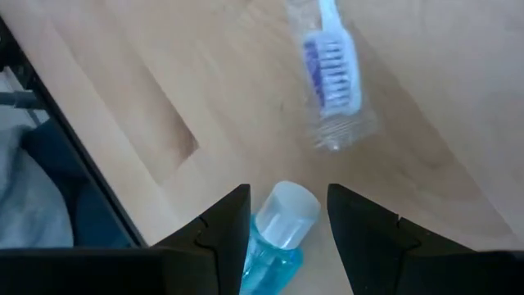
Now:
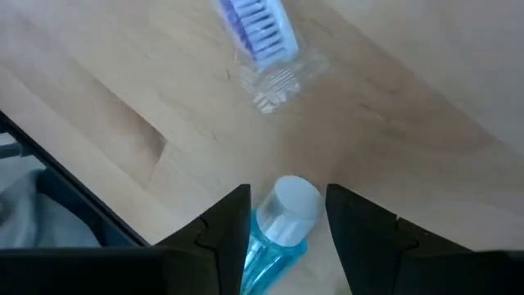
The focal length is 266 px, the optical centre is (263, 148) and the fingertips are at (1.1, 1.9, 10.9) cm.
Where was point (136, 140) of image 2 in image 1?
[167, 138]
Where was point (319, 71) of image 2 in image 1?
[372, 131]
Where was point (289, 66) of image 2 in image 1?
[348, 120]
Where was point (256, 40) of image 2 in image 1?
[328, 90]
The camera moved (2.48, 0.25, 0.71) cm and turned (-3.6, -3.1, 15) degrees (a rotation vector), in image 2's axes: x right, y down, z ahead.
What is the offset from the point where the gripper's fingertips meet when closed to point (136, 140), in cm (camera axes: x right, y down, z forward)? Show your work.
In image 1: (167, 138)
Lens distortion: small
With the camera's turn undone = (167, 138) rotated by (3.6, 3.1, -15) degrees = (181, 145)
Disparity in x = 181 - 136 = 45 px
Pixels from centre = 181 - 263 = -82 px
Depth = (focal length × move right - pixels from centre × move ahead) / disparity = (266 × 2.48 - (-82) × 0.71) / 45 = (659.68 - (-58.22)) / 45 = 717.9 / 45 = 16.0 cm
Right of the camera = (x - centre x) × depth / focal length = (136 - 263) × 16.0 / 266 = -7.6 cm
Down from the camera = (y - centre y) × depth / focal length = (140 - 148) × 16.0 / 266 = -0.5 cm
Offset = (right, down, depth) - fingertips = (-7.6, -0.5, 16.0) - (1.1, 1.9, 10.9) = (-8.7, -2.4, 5.1) cm
Would the fingertips close on that exact spot? no
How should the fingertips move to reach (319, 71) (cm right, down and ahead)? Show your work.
In image 1: (372, 131)
Lens distortion: small
With the camera's turn undone = (372, 131) rotated by (3.6, 3.1, -15) degrees = (379, 83)
Disparity in x = 379 - 319 = 60 px
Pixels from centre = 379 - 263 = 116 px
Depth = (focal length × move right - pixels from centre × move ahead) / disparity = (266 × 2.48 - 116 × 0.71) / 60 = (659.68 - 82.36) / 60 = 577.32 / 60 = 9.6 cm
Right of the camera = (x - centre x) × depth / focal length = (319 - 263) × 9.6 / 266 = 2.0 cm
Down from the camera = (y - centre y) × depth / focal length = (71 - 148) × 9.6 / 266 = -2.8 cm
Offset = (right, down, depth) - fingertips = (2.0, -2.8, 9.6) - (1.1, 1.9, 10.9) = (0.9, -4.7, -1.3) cm
Would the fingertips close on that exact spot? no
